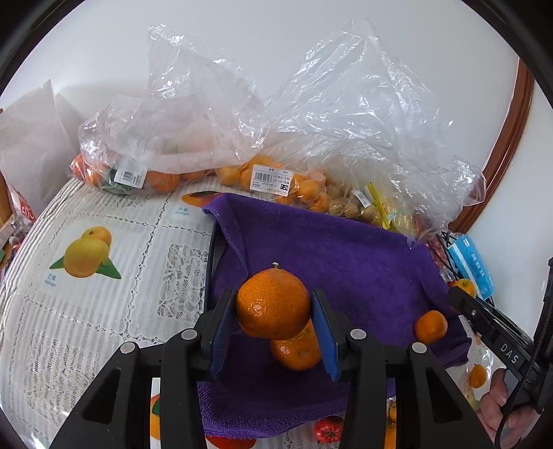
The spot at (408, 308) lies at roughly 0.233 m from the camera.
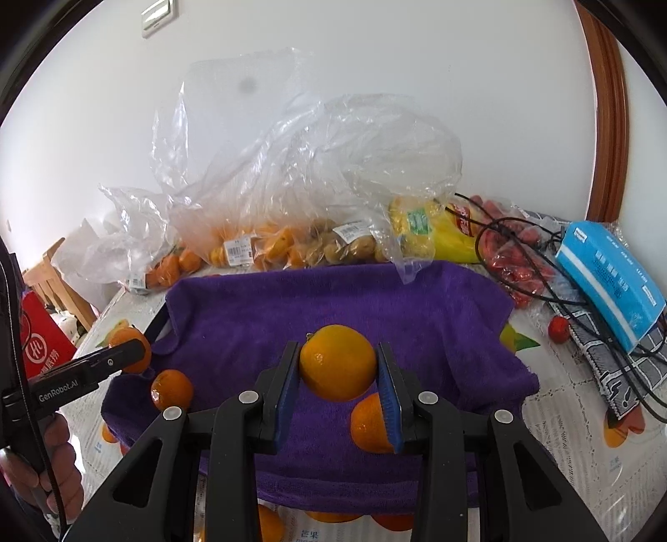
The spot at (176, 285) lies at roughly 0.283 m from the camera.
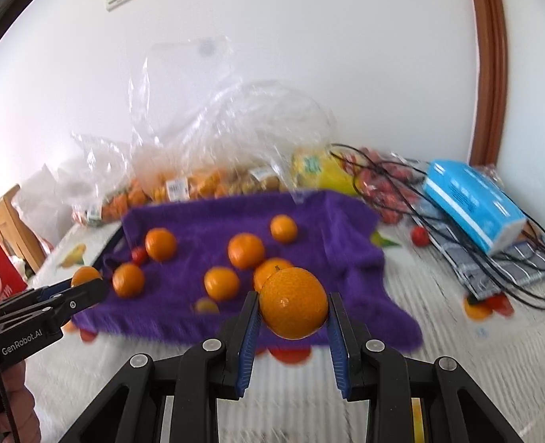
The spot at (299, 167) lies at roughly 0.388 m from the camera.
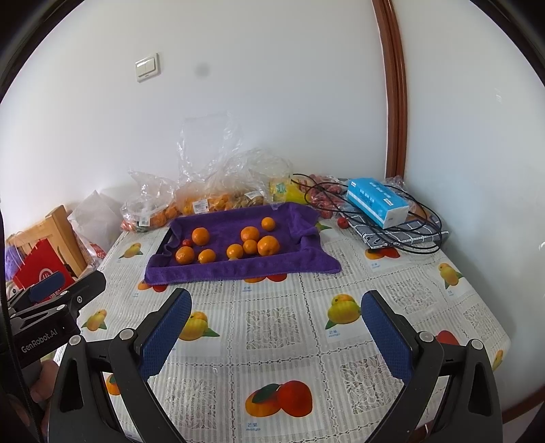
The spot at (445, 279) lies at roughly 0.306 m from the camera.
